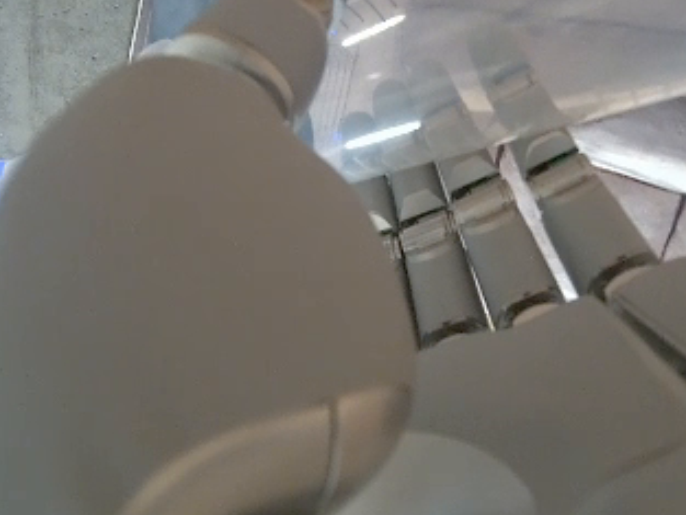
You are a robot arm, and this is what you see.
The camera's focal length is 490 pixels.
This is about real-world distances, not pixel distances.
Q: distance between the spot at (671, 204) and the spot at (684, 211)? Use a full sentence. A straight line from the spot at (671, 204) to the spot at (684, 211) would be 0.5 in long.
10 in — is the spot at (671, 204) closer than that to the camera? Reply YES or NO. NO
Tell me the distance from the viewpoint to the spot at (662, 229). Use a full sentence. Along the camera's viewing axis, the spot at (662, 229) is 17.5 in out.
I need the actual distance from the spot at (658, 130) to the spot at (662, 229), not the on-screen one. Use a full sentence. The actual distance between the spot at (658, 130) and the spot at (662, 229) is close to 3.6 in.
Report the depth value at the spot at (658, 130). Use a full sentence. The depth of the spot at (658, 130) is 16.6 in.
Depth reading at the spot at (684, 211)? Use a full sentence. Seen from the camera, the spot at (684, 211) lies at a depth of 16.9 in.
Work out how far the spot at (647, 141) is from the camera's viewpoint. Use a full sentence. The spot at (647, 141) is at a depth of 16.9 in.
